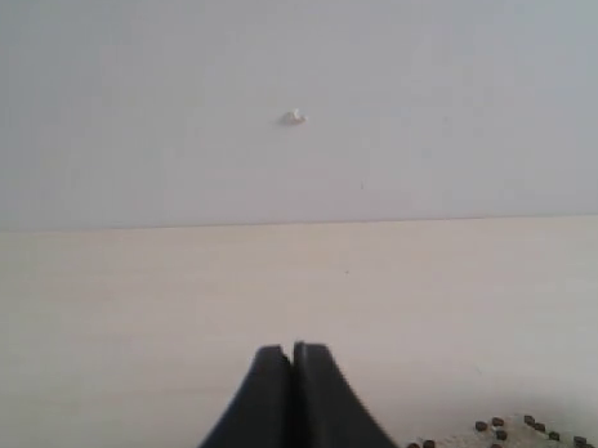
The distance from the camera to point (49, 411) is 42.2 centimetres.
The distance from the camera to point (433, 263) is 65.3 centimetres.
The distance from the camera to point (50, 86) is 60.0 centimetres.
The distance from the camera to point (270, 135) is 67.0 centimetres.
